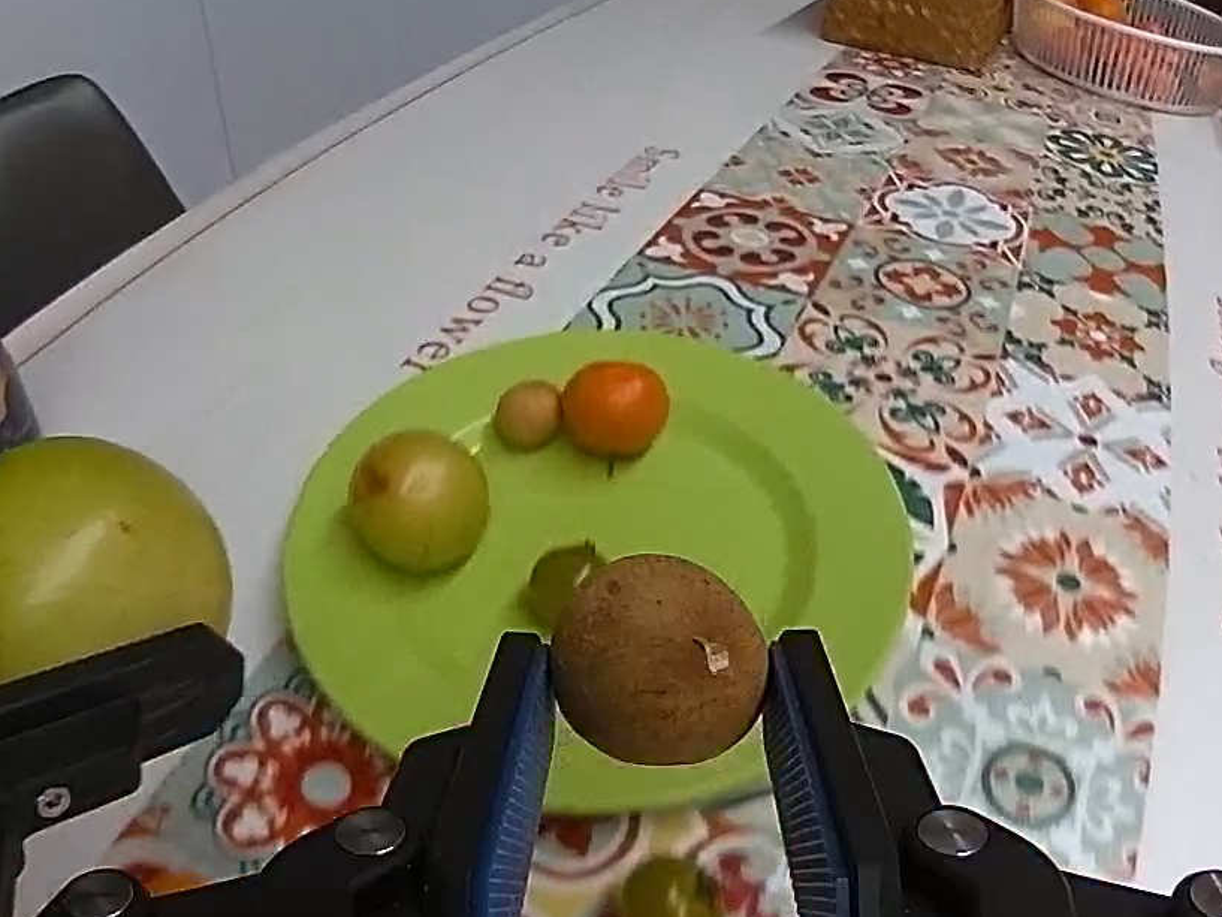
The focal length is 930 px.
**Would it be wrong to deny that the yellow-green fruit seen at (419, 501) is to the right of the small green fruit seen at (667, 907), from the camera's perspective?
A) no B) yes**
A

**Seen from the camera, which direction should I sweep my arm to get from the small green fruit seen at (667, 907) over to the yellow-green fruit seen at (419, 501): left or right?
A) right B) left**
B

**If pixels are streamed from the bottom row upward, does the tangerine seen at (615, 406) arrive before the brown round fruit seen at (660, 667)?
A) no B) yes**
A

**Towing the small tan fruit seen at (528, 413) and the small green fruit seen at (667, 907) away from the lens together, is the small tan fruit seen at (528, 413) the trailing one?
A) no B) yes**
A

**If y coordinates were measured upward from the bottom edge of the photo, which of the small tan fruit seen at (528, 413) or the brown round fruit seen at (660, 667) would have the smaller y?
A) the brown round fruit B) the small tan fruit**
A

